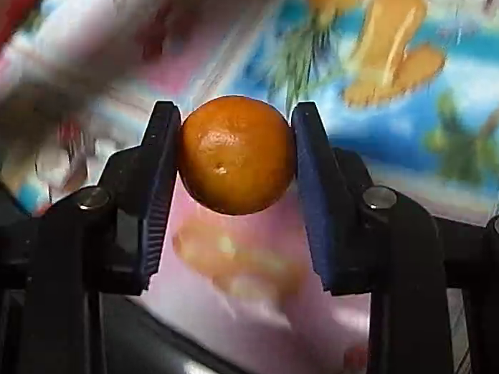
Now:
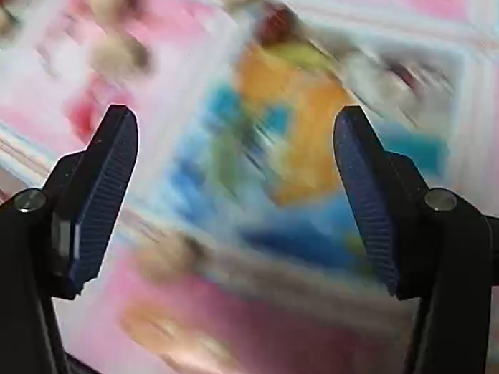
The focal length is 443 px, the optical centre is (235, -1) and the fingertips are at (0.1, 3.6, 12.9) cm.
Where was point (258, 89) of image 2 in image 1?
out of view
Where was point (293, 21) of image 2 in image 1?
out of view
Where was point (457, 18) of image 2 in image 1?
out of view
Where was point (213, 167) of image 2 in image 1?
[282, 73]
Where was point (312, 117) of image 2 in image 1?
[385, 18]
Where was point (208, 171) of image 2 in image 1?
[278, 78]
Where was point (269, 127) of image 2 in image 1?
[340, 32]
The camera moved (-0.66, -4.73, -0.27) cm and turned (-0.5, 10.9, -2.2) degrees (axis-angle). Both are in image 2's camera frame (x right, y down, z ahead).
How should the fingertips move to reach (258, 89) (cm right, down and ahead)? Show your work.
In image 1: out of view, so can't triangulate
Depth by eye ~ 22.1 cm
Right of the camera = (x - centre x) * depth / focal length = (258 - 235) * 22.1 / 443 = 1.1 cm
Down from the camera = (y - centre y) * depth / focal length = (89 - (-1)) * 22.1 / 443 = 4.5 cm
Offset = (right, down, depth) - fingertips = (1.1, 4.5, 22.1) - (0.1, 3.6, 12.9) = (1.0, 0.9, 9.2) cm
Would the fingertips close on that exact spot? no
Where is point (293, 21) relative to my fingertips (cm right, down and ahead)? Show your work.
In image 1: out of view, so can't triangulate
Depth by eye ~ 23.4 cm
Right of the camera = (x - centre x) * depth / focal length = (293 - 235) * 23.4 / 443 = 3.1 cm
Down from the camera = (y - centre y) * depth / focal length = (21 - (-1)) * 23.4 / 443 = 1.2 cm
Offset = (right, down, depth) - fingertips = (3.1, 1.2, 23.4) - (0.1, 3.6, 12.9) = (3.0, -2.4, 10.5) cm
Would the fingertips close on that exact spot? no
